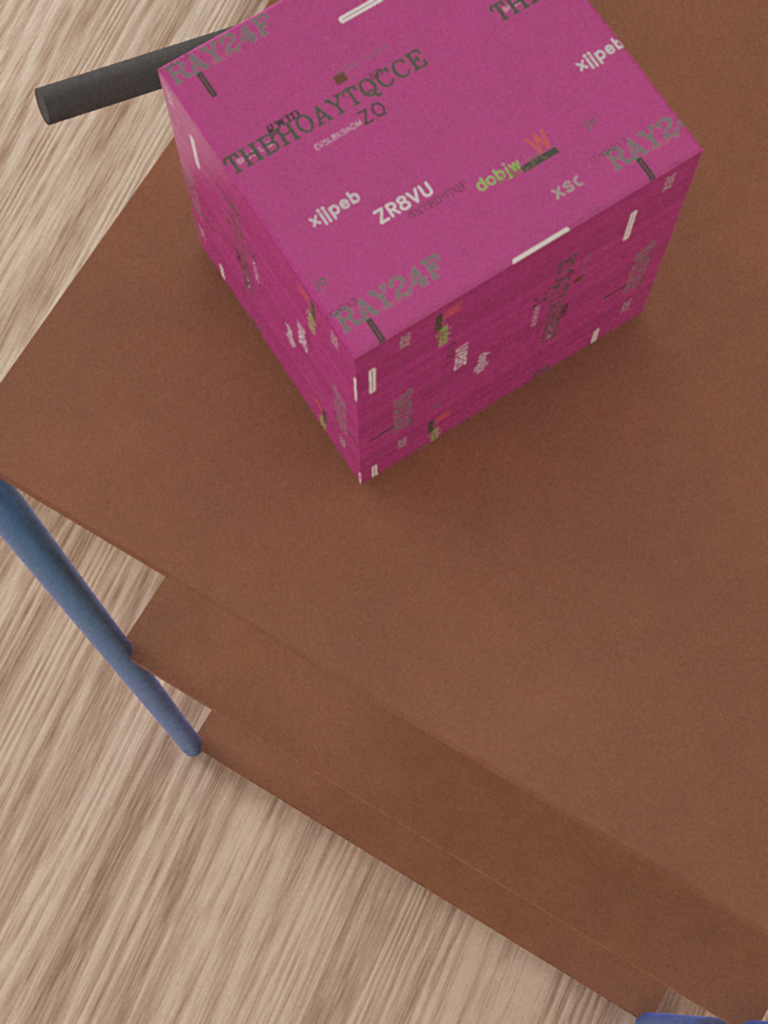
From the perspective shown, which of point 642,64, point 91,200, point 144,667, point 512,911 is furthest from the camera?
point 91,200

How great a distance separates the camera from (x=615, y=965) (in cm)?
95.8

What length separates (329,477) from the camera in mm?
449

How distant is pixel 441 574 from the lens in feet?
1.450

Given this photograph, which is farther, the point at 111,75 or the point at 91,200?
the point at 91,200

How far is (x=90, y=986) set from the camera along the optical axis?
96.4 cm

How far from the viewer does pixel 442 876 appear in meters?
0.971

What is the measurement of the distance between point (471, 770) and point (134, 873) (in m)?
0.345

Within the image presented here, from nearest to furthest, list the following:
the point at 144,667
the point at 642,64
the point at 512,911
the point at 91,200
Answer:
1. the point at 642,64
2. the point at 144,667
3. the point at 512,911
4. the point at 91,200

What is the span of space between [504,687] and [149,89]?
646mm

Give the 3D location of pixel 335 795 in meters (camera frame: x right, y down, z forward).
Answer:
(-0.028, 0.166, 0.984)

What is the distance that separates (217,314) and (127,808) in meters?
0.587

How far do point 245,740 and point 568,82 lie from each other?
0.670 meters

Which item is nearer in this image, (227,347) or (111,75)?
(227,347)

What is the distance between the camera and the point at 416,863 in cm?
97.3

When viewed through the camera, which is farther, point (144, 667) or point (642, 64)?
point (144, 667)

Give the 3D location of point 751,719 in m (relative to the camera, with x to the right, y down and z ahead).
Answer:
(0.094, 0.053, 0.431)

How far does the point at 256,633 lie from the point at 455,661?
29.8 cm

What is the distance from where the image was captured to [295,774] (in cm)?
98.8

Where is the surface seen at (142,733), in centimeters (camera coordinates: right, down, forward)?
(-14.4, 13.2, 100.4)

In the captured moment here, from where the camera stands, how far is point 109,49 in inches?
44.54

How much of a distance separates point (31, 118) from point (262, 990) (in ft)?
1.908

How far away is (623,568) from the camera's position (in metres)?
0.442
